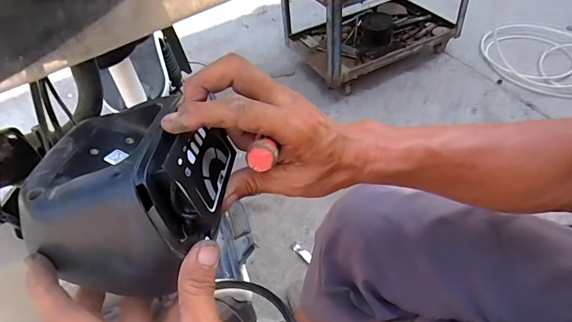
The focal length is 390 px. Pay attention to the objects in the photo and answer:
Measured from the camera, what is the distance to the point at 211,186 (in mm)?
271

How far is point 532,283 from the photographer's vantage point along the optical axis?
421 mm

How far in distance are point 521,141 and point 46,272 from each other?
0.391 m

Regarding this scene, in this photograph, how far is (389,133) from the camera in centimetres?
34.5

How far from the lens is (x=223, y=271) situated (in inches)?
31.23

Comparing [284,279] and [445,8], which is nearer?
[284,279]

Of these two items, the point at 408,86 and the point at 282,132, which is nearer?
the point at 282,132

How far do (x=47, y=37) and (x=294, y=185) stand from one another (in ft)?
0.593

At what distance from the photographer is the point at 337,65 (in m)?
1.476

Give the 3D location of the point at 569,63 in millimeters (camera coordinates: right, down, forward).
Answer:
(1158, -396, 1596)

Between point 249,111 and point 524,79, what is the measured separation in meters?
1.648

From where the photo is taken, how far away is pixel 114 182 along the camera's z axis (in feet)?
0.742

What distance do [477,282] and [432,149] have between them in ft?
0.614

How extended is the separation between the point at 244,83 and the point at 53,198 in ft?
0.464

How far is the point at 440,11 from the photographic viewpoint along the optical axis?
2.147 meters

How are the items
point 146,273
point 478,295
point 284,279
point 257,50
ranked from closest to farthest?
point 146,273
point 478,295
point 284,279
point 257,50

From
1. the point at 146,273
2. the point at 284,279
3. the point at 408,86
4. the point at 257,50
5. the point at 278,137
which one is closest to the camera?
the point at 146,273

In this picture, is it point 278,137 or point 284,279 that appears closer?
point 278,137

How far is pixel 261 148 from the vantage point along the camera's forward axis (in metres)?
0.258

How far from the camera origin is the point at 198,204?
0.253 metres

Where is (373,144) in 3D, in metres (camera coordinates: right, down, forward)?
(0.074, -0.013, 0.328)

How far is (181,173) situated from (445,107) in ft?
4.904

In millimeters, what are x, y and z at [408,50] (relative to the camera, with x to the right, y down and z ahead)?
(496, -449, 1587)
